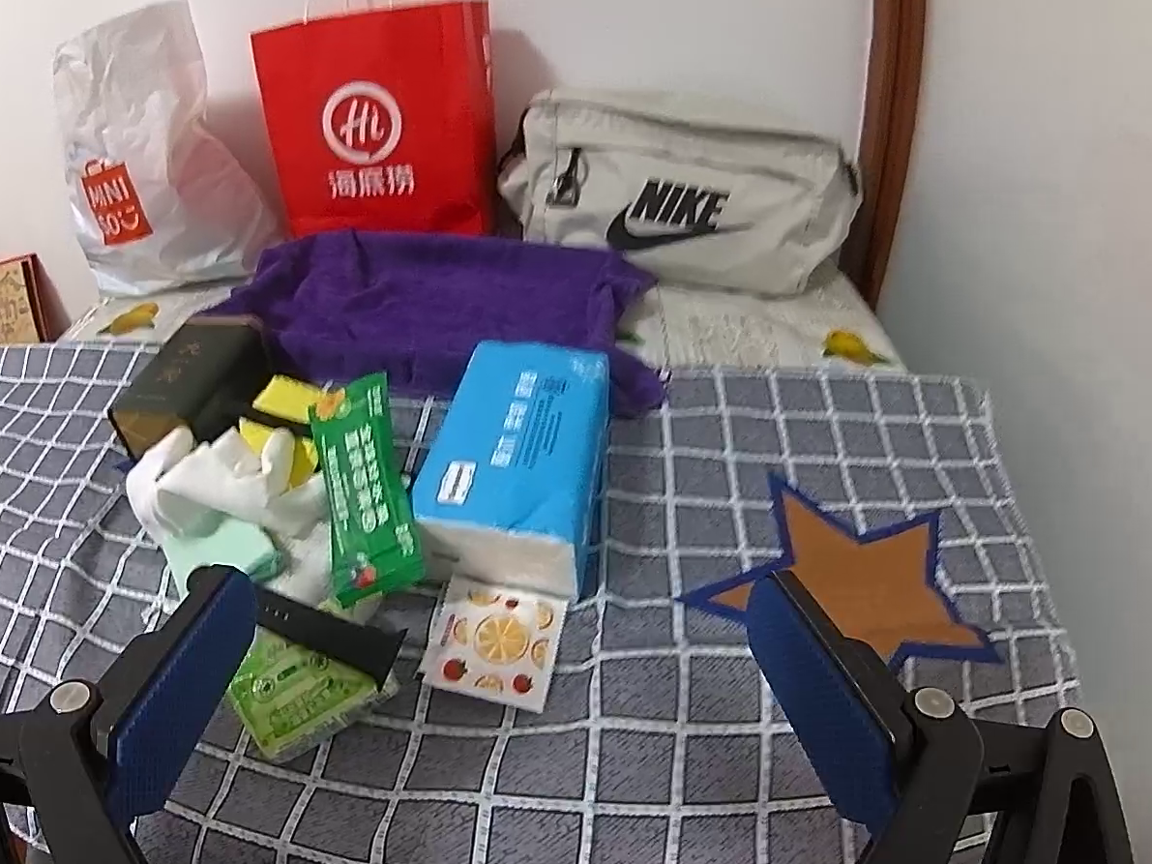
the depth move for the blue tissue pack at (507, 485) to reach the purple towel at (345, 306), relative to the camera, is farther
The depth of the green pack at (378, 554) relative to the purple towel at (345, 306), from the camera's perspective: closer.
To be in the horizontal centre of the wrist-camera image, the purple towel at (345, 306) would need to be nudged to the right.
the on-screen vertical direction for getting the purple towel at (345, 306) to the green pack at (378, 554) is down
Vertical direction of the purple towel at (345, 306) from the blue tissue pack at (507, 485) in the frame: up
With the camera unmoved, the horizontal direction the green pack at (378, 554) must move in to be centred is right.
